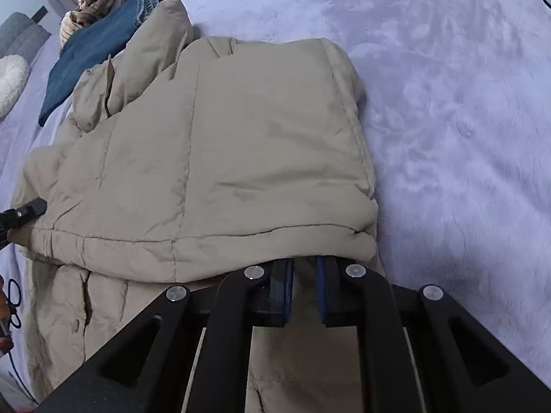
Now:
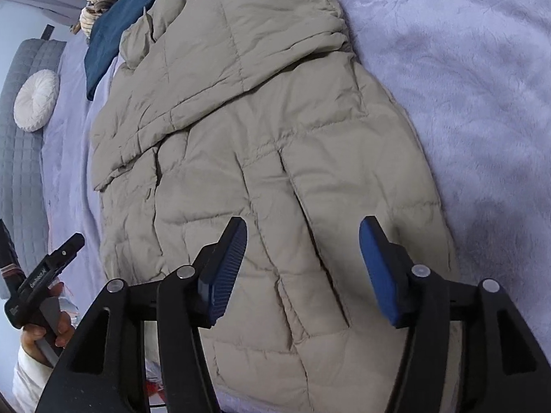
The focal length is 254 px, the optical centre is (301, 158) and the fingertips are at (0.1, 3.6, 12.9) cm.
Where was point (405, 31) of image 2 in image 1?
[460, 254]
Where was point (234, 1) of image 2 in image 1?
[214, 108]
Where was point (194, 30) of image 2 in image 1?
[146, 133]
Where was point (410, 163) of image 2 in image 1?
out of view
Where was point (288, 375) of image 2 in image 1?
out of view
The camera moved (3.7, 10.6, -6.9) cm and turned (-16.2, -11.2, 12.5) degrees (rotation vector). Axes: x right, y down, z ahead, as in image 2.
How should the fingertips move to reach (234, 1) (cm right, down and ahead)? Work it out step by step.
Same point in image 1: (214, 108)
Lens distortion: too large to triangulate
Depth ~ 22.6 cm
Right of the camera ~ -7.1 cm
Down from the camera ~ -16.7 cm
Offset = (right, down, depth) - fingertips = (-7.1, -16.7, 22.6) - (0.1, 3.6, 12.9) = (-7.2, -20.3, 9.7) cm
Is that point where the fingertips would close? no
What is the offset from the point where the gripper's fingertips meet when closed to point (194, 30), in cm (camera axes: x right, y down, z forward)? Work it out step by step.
Same point in image 1: (146, 133)
Lens distortion: too large to triangulate
Depth ~ 24.3 cm
Right of the camera ~ -12.1 cm
Down from the camera ~ -14.6 cm
Offset = (right, down, depth) - fingertips = (-12.1, -14.6, 24.3) - (0.1, 3.6, 12.9) = (-12.2, -18.2, 11.4) cm
Is that point where the fingertips would close? no
